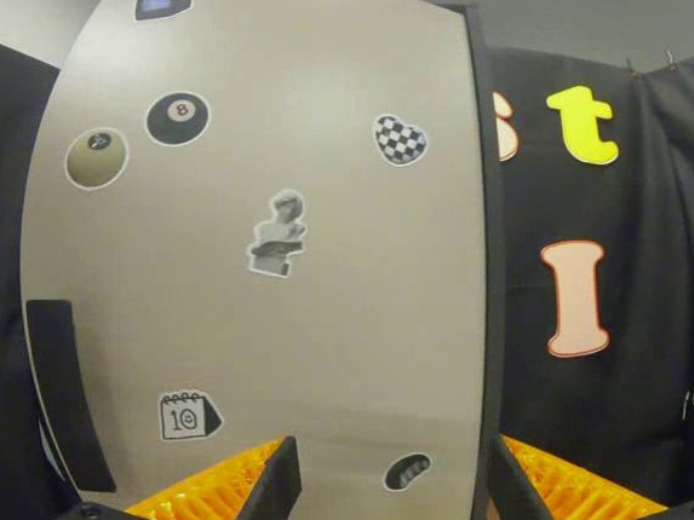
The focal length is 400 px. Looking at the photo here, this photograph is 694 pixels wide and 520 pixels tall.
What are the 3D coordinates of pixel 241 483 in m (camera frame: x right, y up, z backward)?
(-0.037, -0.082, -0.105)

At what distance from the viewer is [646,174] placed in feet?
2.687

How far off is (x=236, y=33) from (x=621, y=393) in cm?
108.2

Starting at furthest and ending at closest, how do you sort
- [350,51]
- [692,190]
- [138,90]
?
1. [692,190]
2. [350,51]
3. [138,90]

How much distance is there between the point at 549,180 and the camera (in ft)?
2.816

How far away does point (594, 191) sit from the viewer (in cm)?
84.8

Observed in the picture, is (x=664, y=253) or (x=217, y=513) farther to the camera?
(x=664, y=253)

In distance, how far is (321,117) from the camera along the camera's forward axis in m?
0.269

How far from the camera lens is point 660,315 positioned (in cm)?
72.6

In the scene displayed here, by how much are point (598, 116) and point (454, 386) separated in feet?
3.424

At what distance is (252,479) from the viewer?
0.359 ft

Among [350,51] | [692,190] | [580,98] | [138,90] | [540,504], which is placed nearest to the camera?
[540,504]

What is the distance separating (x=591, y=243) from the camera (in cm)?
82.6

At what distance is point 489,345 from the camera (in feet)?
1.034

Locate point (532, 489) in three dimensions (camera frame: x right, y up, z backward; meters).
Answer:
(0.053, -0.077, -0.086)

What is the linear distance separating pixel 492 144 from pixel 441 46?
0.126 meters

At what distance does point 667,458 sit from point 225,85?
1.225m

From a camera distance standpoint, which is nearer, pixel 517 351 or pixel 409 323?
pixel 409 323

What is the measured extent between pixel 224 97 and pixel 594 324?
36.85 inches

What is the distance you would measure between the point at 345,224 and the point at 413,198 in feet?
0.206

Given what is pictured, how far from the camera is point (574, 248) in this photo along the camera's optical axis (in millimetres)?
829

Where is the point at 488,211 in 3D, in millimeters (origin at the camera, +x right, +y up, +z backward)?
(121, 49, -316)

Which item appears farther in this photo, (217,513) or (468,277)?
(468,277)
